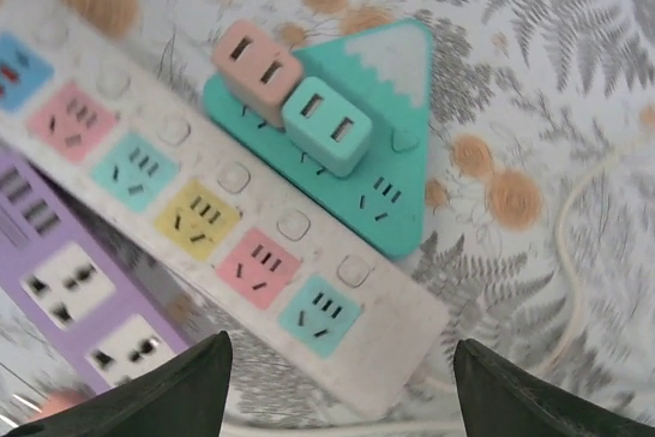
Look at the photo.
### With the camera's rightward direction counted as positive, is the sideways correction the gripper needs to line up with the salmon-pink rectangular plastic plug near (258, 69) positive or negative?
Negative.

### Cutting the print down the middle and keeping only the right piece, would you still have most of the purple socket strip?
No.

### If this camera image were flipped horizontally twice, which side of the purple socket strip would the salmon-pink rectangular plastic plug be on: left or right?
Right.

### If you crop this photo a little at a time from the bottom edge, which of the purple socket strip or the salmon-pink rectangular plastic plug gets cut off first?
The purple socket strip.

### Working up from the photo's lower edge, would the salmon-pink rectangular plastic plug be met sooner than the purple socket strip?
No.

